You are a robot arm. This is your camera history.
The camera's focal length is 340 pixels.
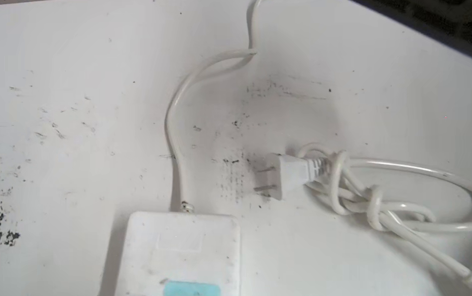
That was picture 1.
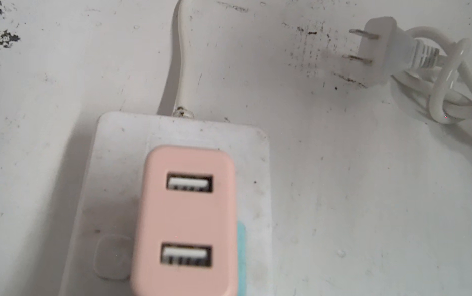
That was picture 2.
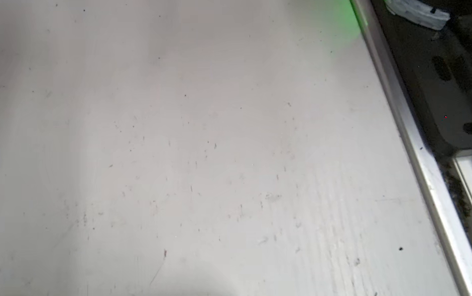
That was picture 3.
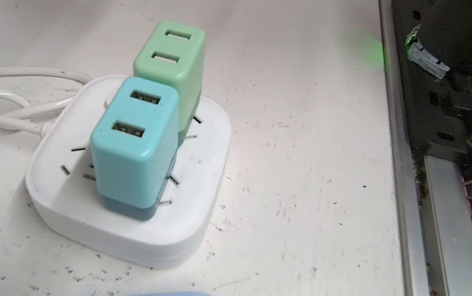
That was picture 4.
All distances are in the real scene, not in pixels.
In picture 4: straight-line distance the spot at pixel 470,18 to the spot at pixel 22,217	12.2 in
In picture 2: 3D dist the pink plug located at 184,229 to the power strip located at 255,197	2.4 in
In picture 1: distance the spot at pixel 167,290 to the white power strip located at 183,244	1.1 in
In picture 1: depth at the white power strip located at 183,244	8.6 in
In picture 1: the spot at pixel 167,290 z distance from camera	8.0 in
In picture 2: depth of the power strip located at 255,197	5.6 in
